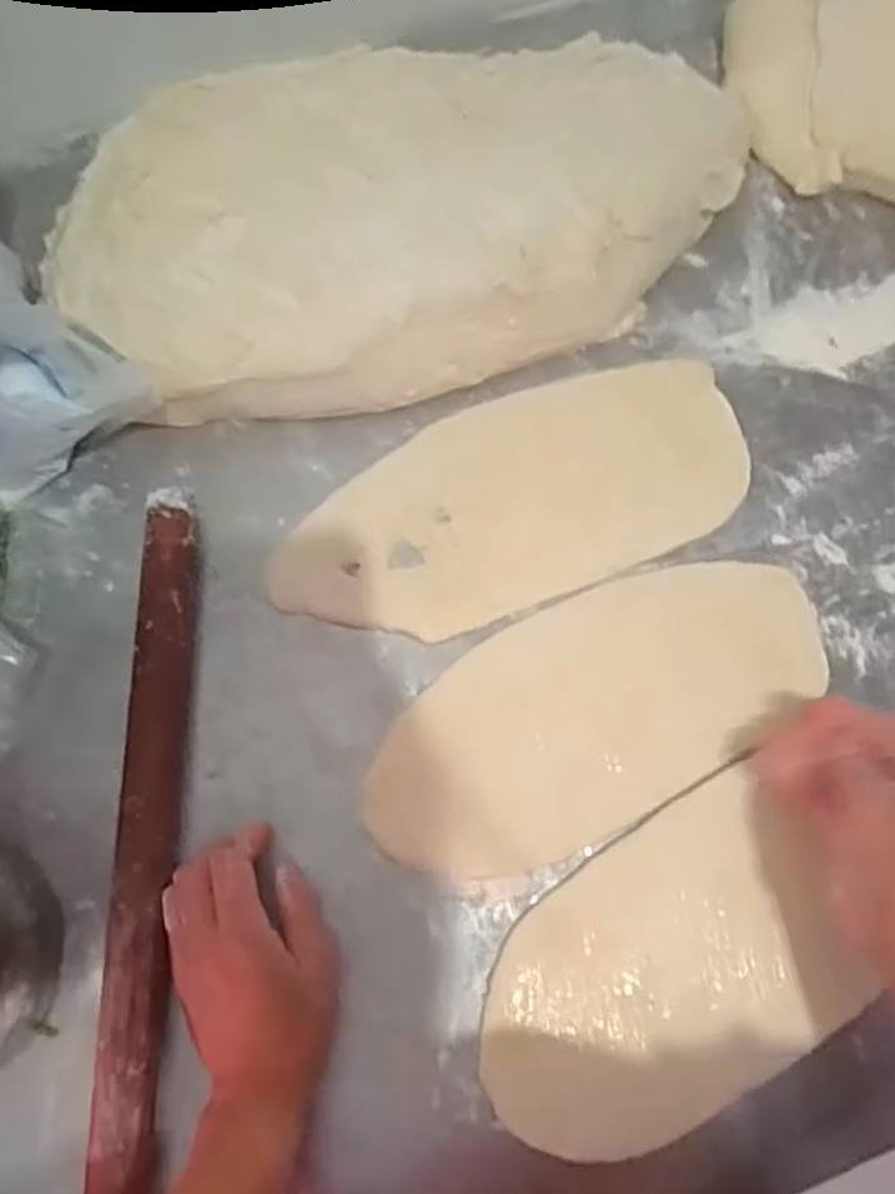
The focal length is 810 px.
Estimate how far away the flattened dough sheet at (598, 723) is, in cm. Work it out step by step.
Opposite edges: (381, 848), (794, 575)
Real size ~ 29.2 cm
Size in the image = sqrt((794 - 381)**2 + (848 - 575)**2) = 495 px
Distance from the camera = focal length * real size / size in the image = 810 * 29.2 / 495 = 47.8 cm
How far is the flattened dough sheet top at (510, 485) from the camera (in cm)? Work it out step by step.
Opposite edges: (271, 599), (737, 416)
Real size ~ 31.3 cm
Size in the image = sqrt((737 - 271)**2 + (599 - 416)**2) = 501 px
Distance from the camera = focal length * real size / size in the image = 810 * 31.3 / 501 = 50.6 cm
